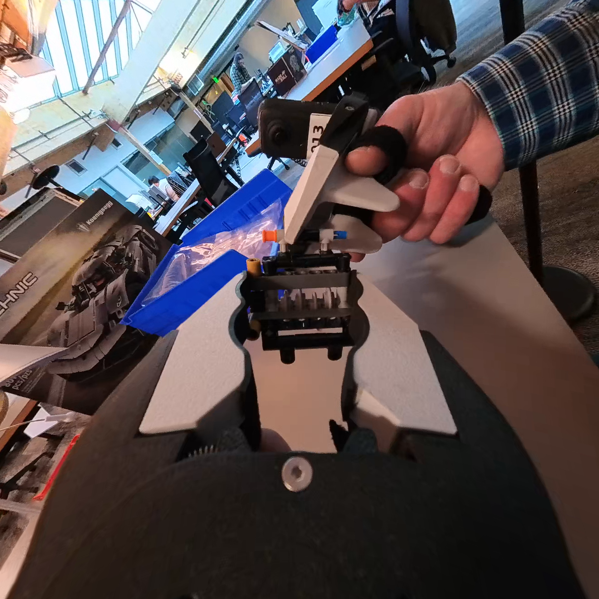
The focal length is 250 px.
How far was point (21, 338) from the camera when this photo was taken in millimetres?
416

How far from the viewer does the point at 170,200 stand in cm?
472.2

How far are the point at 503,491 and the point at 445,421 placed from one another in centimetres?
1.5

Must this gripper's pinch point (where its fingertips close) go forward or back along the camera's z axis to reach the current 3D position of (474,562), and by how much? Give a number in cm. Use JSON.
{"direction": "back", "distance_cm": 11.3}

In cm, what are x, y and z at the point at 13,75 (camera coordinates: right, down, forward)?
(-325.0, -255.2, 285.7)

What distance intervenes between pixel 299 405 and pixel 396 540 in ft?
0.639

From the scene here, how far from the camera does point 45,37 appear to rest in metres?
3.128

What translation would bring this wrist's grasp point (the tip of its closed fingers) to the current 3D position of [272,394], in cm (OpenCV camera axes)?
(-2.7, 11.2, 10.2)

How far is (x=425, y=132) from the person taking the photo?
179 mm

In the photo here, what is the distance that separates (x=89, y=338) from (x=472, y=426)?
61.0 centimetres

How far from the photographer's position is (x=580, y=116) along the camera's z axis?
17.3 cm

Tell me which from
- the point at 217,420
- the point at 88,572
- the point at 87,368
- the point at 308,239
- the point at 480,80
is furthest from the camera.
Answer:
the point at 87,368

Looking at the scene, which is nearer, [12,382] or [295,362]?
[295,362]

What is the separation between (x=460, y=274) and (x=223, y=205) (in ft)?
1.319

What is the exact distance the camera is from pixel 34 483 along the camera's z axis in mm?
2616

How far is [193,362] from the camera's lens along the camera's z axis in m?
0.078

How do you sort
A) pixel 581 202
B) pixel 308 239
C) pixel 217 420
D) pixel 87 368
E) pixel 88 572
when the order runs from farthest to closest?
pixel 581 202 → pixel 87 368 → pixel 308 239 → pixel 217 420 → pixel 88 572

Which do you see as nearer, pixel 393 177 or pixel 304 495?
pixel 304 495

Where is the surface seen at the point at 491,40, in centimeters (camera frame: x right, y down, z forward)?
(149.2, -200.7, 194.9)

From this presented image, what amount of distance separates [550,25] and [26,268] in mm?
694

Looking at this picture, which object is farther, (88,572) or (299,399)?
(299,399)

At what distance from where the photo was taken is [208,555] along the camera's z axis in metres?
0.040

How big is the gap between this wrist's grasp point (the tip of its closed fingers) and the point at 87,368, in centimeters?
53.4

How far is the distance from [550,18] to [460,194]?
0.427ft

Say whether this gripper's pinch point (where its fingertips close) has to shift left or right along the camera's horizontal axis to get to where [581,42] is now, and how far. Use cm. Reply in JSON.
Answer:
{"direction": "right", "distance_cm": 17.8}

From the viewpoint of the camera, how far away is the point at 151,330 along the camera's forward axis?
424 millimetres

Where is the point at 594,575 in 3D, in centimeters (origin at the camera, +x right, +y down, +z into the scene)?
(11.3, 10.6, 9.7)
